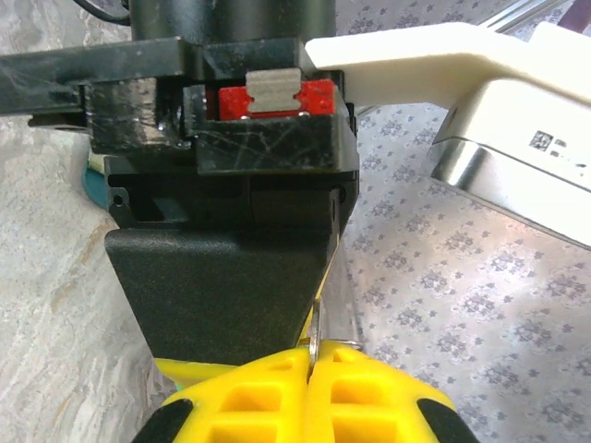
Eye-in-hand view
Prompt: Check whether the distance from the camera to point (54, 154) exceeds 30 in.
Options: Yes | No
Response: No

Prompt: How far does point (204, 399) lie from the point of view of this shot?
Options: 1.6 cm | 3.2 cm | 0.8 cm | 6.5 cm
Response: 6.5 cm

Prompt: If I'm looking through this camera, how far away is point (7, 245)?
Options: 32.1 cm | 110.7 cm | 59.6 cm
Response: 32.1 cm

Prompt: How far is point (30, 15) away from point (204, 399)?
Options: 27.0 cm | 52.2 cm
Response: 52.2 cm

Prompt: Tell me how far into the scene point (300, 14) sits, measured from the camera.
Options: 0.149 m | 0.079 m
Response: 0.079 m

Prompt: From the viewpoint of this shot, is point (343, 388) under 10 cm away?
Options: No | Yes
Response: Yes

